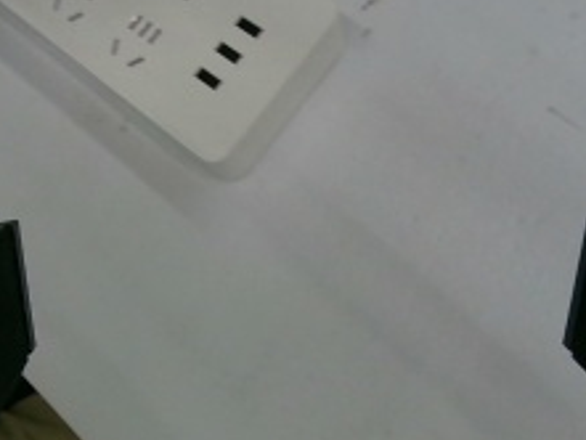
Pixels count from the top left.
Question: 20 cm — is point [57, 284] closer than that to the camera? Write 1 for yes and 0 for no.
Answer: 0

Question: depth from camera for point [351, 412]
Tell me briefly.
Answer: Around 23.5 cm.

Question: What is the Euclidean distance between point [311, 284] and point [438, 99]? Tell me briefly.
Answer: Looks like 9.6 cm.

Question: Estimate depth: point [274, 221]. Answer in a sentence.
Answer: Point [274, 221] sits about 25.5 cm away.

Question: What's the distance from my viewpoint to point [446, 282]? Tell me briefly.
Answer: Roughly 23.8 cm from the viewpoint.

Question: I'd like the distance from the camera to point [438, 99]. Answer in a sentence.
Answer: The camera is 25.2 cm from point [438, 99].

